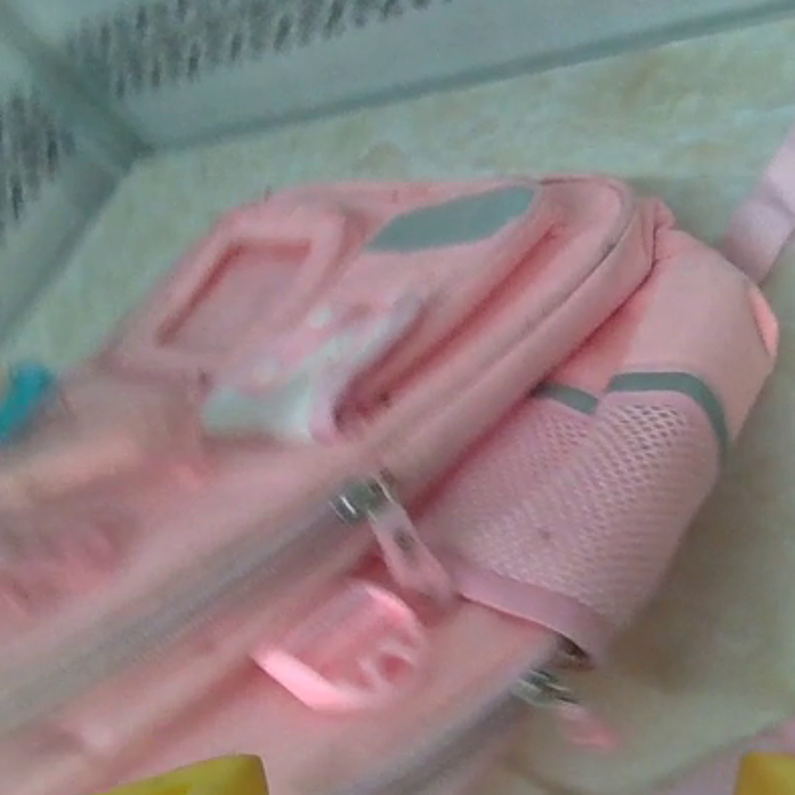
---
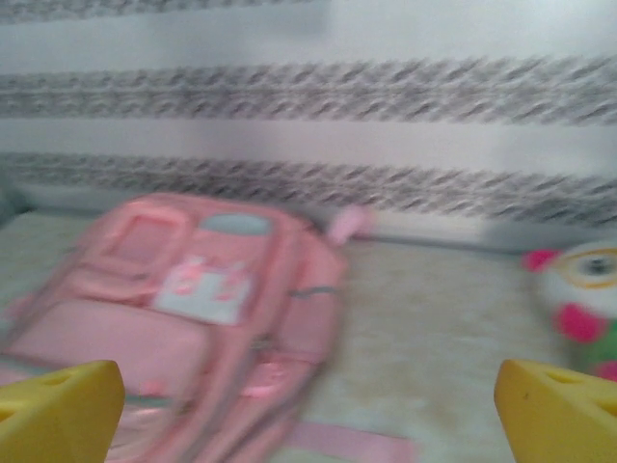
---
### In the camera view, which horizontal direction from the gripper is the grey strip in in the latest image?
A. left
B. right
B

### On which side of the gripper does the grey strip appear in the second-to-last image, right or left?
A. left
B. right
B

